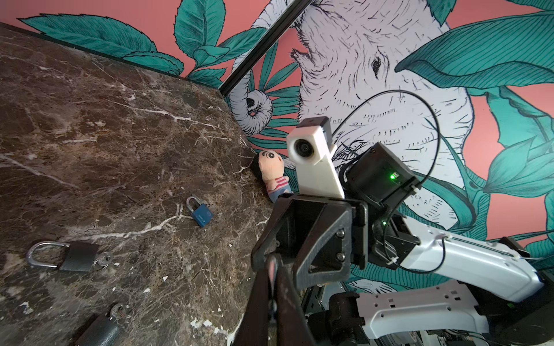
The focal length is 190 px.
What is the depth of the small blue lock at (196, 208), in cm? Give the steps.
Real span ≈ 6.7 cm
Edge pixels: (188, 197), (207, 222)
Apparent span = √((207 − 188)² + (222 − 197)²) = 31 px
Depth = focal length × real span ÷ apparent span = 190 × 6.7 ÷ 31 = 41.1 cm
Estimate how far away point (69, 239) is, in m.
0.247
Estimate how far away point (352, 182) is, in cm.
26.0
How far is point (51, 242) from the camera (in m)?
0.229
